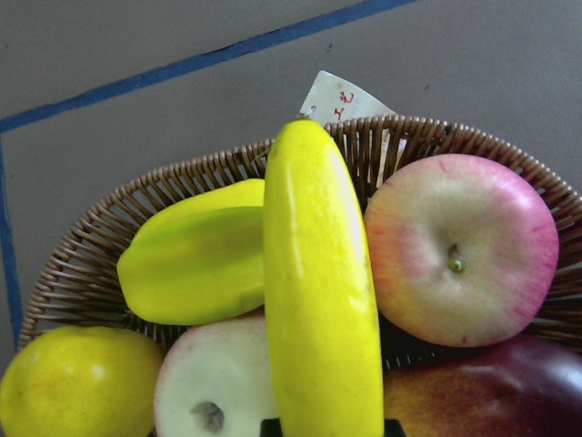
### How much is the distance from the surface at x=538, y=203 to the surface at x=490, y=60?
0.124 metres

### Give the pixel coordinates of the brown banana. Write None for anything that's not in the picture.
None

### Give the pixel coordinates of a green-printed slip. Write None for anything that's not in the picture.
None

